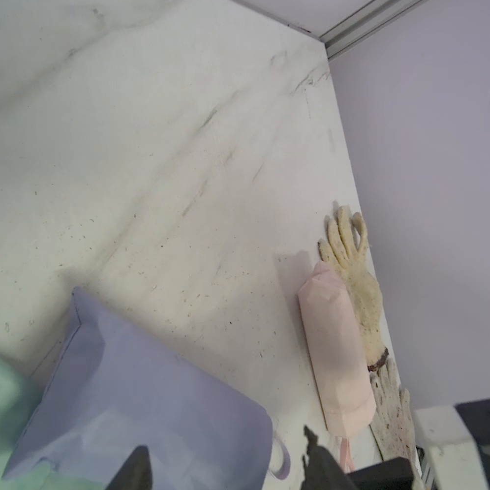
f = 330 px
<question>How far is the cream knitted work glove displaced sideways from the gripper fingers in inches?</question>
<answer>right 6.5 in</answer>
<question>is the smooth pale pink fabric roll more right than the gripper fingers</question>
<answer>yes</answer>
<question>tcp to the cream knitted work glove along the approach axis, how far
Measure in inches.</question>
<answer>13.9 in</answer>
